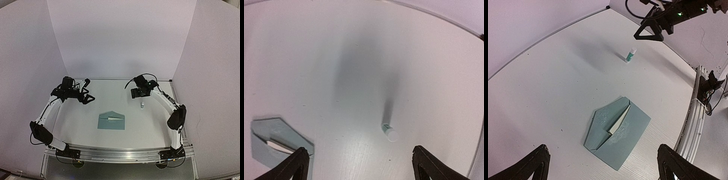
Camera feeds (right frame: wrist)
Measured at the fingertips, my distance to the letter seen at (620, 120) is 0.319 meters.
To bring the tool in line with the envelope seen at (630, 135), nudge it right.
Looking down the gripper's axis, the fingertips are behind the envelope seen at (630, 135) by 0.226 meters.
